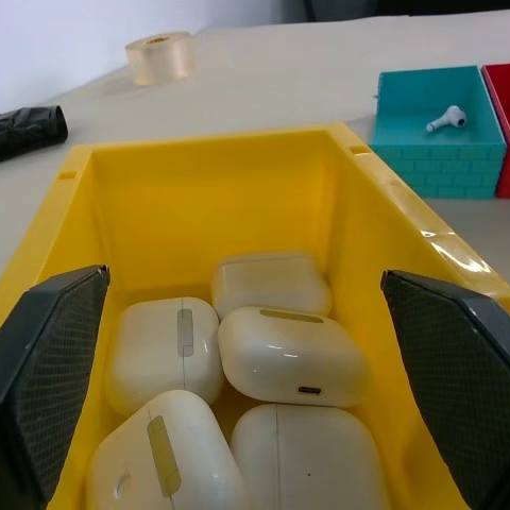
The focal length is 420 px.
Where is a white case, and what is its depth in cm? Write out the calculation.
Pixel: (308, 457)
Edge pixels: (235, 457), (378, 457)
Size in pixels = 378 - 235 = 143 px
Physical size ≈ 4.7 cm
Distance = focal length × physical size / size in pixels = 420 × 4.7 / 143 = 13.8 cm
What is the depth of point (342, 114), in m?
0.409
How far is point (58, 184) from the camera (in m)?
0.168
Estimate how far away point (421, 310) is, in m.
0.085
